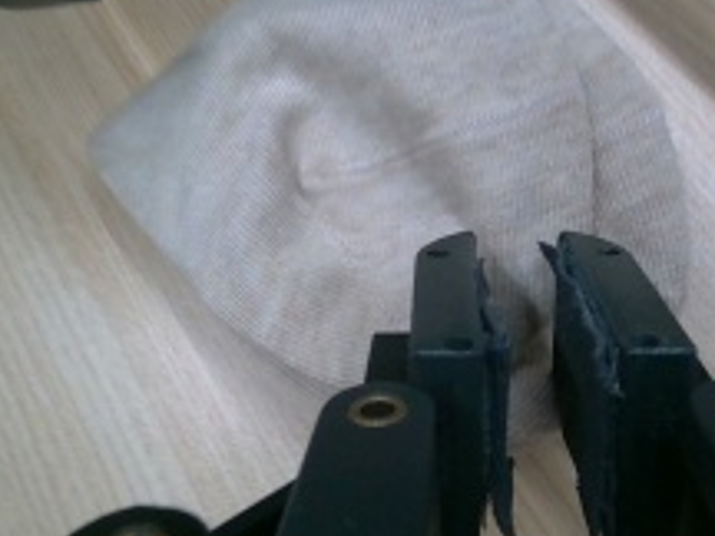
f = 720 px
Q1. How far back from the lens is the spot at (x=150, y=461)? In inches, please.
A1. Depth: 5.2 inches.

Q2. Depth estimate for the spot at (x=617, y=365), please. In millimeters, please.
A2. The depth is 64 millimeters.

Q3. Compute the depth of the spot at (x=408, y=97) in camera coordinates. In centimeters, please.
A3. 9.8 centimeters, roughly.

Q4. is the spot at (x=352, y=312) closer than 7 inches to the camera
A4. yes

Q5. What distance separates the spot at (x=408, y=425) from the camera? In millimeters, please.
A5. Around 61 millimeters.

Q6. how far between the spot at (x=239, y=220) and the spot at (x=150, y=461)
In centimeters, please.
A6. Just about 5.4 centimeters.

